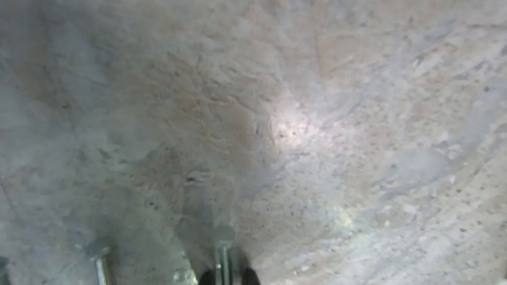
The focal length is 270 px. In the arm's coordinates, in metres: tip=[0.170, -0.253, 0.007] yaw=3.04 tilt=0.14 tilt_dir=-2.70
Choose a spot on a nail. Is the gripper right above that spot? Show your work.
Nail: pixel (99, 249)
Going straight down, the gripper lands at: (227, 279)
Error right in the picture ≈ -0.040 m
Error up in the picture ≈ 0.018 m
Picture right, in the arm's axes = (cos(yaw), sin(yaw)) = (cos(3.04), sin(3.04)) = (-0.995, 0.101)
Picture up, in the arm's axes = (-sin(yaw), cos(yaw)) = (-0.101, -0.995)
Move = error right · picture right + error up · picture up = -0.040 · (-0.995, 0.101) + 0.018 · (-0.101, -0.995) = (0.038, -0.022) m
New position = tip + move = (0.170, -0.253) + (0.038, -0.022) = (0.208, -0.275) m
Length of the move = √(0.038² + (-0.022)²) = 0.044 m
Lined up (within 0.02 m)? 0.044 ≥ 0.02, so no
